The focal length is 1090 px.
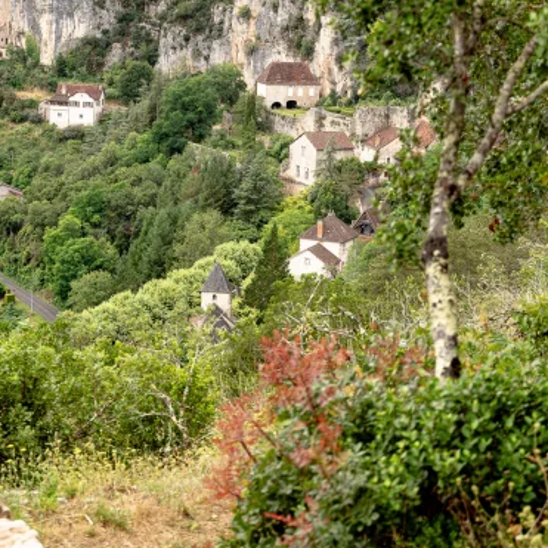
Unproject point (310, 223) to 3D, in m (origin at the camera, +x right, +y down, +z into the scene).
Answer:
(1.78, -2.43, 52.41)

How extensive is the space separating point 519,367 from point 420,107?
1879 millimetres

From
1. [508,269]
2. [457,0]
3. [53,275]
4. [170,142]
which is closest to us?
[457,0]

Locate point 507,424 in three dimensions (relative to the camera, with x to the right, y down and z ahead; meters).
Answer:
(0.94, 0.60, 4.46)

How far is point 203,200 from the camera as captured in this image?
55349mm

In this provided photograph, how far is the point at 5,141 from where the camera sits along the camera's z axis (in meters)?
78.0

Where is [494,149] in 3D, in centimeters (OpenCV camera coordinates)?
(126, -71, 620)

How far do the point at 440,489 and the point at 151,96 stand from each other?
72.7 metres

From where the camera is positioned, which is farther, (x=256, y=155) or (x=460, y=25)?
(x=256, y=155)

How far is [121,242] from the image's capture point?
189 feet

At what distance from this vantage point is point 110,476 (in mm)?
8039

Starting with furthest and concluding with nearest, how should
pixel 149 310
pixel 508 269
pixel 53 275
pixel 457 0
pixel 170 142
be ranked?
1. pixel 170 142
2. pixel 53 275
3. pixel 149 310
4. pixel 508 269
5. pixel 457 0

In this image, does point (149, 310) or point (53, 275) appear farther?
point (53, 275)

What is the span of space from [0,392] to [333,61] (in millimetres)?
65220

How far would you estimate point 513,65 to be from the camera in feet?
19.2

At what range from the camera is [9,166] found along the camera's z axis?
7433 centimetres

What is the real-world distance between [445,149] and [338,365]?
1.32 metres

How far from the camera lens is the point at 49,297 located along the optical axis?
179 ft

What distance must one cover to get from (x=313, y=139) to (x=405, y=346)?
53.6 m

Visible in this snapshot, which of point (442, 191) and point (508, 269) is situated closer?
point (442, 191)

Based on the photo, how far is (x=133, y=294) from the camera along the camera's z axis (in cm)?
4384

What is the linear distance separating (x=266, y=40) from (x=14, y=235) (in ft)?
85.8

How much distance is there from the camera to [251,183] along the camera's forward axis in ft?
182
